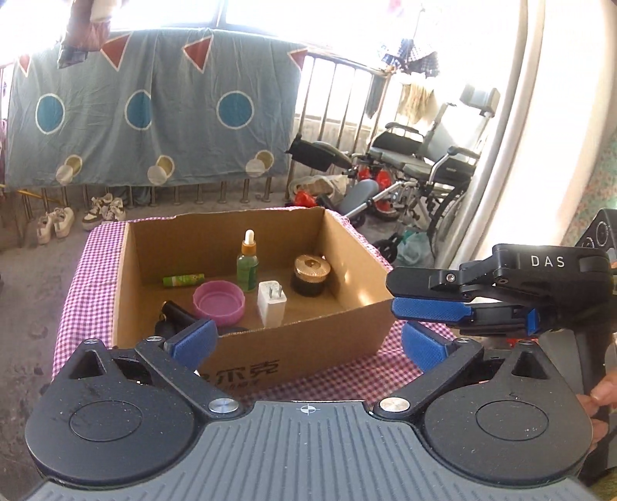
A string stretched from the white charger seen at (272, 308) to the dropper bottle seen at (248, 266) would measure 0.07 m.
A string stretched from the cardboard box seen at (347, 328) to the spot at (235, 100) would measure 1.42 m.
A string stretched from the pink lid seen at (219, 303) to the gold-capped jar seen at (311, 274) would measure 0.13 m.
A string stretched from the spot at (304, 193) to the spot at (94, 290) would measure 1.24 m.
A string stretched from the spot at (399, 17) to the spot at (235, 337) would measure 2.09 m.
